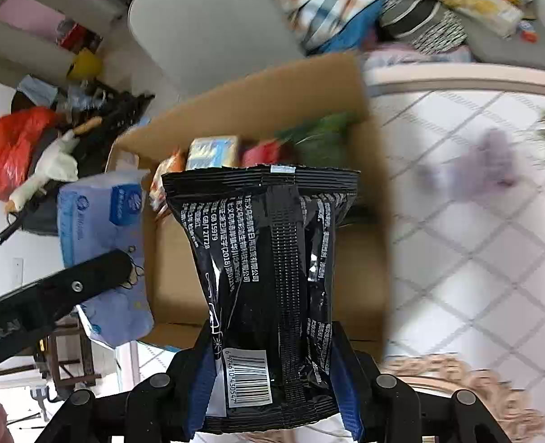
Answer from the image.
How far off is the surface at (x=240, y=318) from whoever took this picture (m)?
roughly 0.091 metres
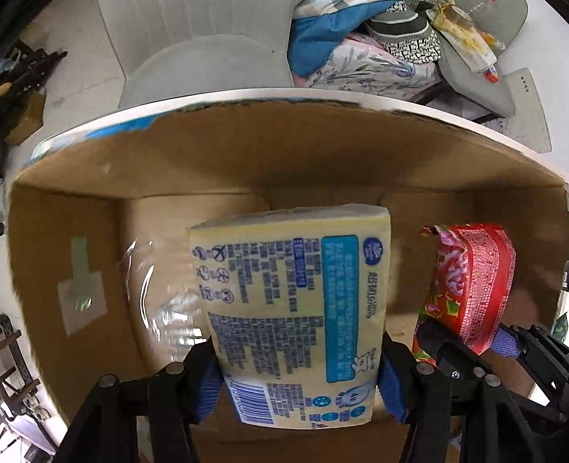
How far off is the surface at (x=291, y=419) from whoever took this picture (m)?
roughly 0.086 metres
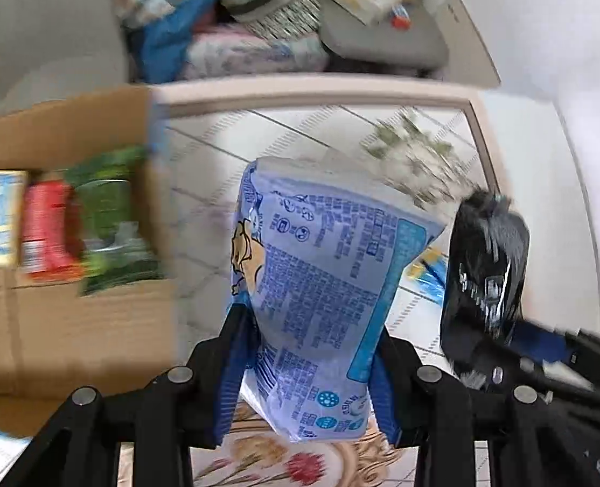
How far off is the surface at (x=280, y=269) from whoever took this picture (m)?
roughly 0.086 metres
